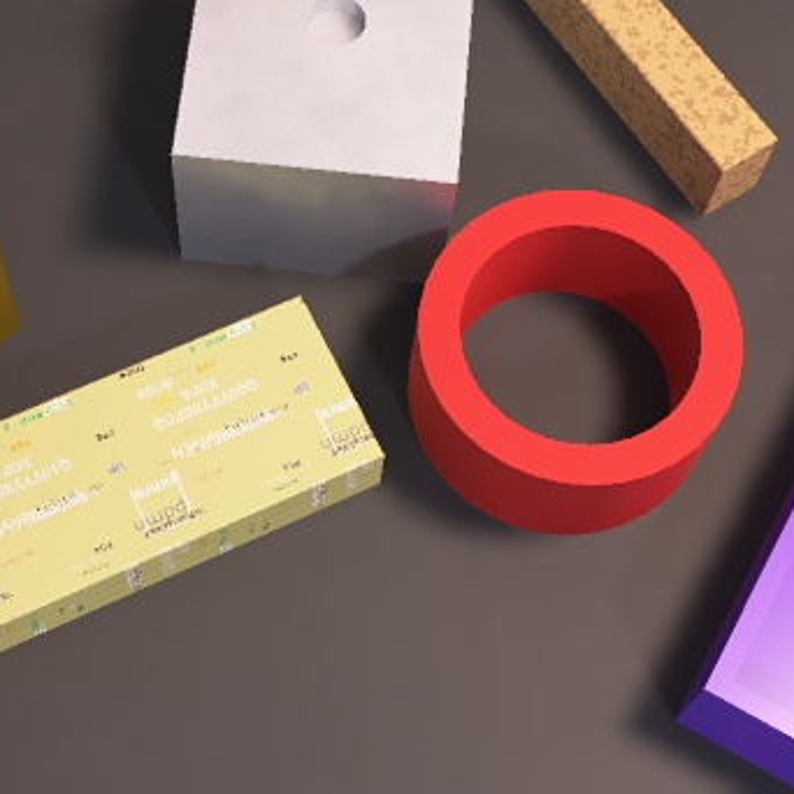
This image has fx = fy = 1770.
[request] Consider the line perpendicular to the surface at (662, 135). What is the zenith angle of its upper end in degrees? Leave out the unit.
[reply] 90
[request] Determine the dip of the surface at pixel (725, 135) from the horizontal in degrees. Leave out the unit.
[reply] 0
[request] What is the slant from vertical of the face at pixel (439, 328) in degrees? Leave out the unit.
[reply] 90
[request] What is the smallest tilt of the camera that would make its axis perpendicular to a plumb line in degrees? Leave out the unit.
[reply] 67
